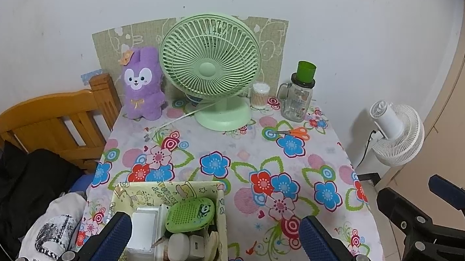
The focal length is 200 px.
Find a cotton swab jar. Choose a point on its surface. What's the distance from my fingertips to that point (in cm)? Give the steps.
Where the fingertips would meet: at (213, 208), depth ≈ 13.1 cm
Cotton swab jar: at (259, 95), depth ≈ 59.2 cm
Forward = object depth - fingertip depth = 59.2 - 13.1 = 46.1 cm
Right of the fingertips ≈ 14.3 cm
Down from the fingertips ≈ -22.5 cm
Total distance = √(forward² + right² + down²) = √(46.1² + 14.3² + (-22.5)²) = 53.3 cm
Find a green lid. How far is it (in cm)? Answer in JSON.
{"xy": [306, 72], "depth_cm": 46.5}
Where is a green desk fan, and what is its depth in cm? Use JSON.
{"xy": [210, 72], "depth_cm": 38.3}
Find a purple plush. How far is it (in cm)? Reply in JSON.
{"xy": [142, 89], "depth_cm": 53.1}
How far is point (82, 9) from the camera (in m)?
0.382
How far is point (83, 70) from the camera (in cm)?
54.3
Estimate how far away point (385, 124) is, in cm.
56.0
